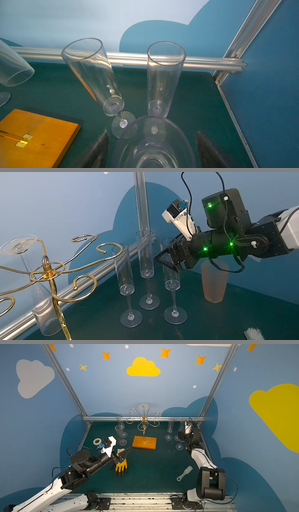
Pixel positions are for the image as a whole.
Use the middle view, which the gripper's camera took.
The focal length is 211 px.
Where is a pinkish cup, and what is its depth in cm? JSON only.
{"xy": [213, 283], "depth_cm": 64.5}
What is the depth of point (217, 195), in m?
0.41
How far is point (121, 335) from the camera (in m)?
0.60
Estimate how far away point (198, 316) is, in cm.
62.7
